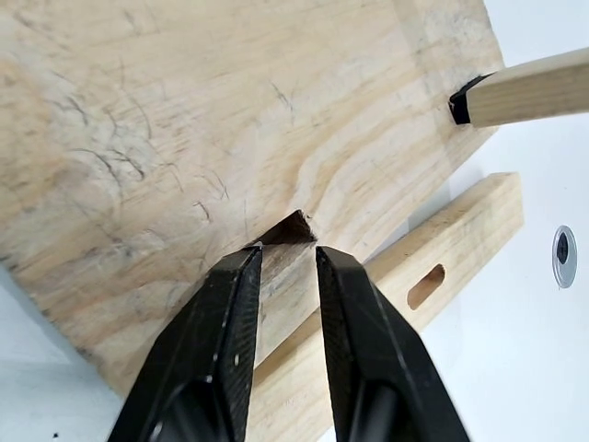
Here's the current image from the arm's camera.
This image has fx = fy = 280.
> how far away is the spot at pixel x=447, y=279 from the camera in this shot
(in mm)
150 mm
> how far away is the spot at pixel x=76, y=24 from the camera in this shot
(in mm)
71 mm
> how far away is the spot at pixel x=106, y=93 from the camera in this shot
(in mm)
75 mm
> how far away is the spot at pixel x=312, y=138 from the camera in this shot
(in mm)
107 mm
